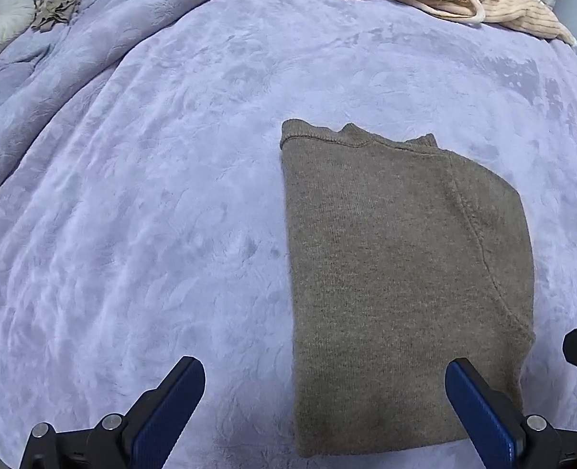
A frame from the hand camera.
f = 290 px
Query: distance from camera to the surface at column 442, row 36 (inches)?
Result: The distance from the camera to the surface at column 442, row 36 is 13.9 in.
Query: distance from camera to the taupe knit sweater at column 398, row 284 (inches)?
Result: The distance from the camera to the taupe knit sweater at column 398, row 284 is 8.0 in.
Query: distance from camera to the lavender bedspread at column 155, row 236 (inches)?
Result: The distance from the camera to the lavender bedspread at column 155, row 236 is 10.8 in.
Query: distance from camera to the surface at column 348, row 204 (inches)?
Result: The distance from the camera to the surface at column 348, row 204 is 9.2 in.
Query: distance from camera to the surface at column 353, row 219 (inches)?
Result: The distance from the camera to the surface at column 353, row 219 is 8.9 in.
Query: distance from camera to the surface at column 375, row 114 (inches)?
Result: The distance from the camera to the surface at column 375, row 114 is 12.1 in.
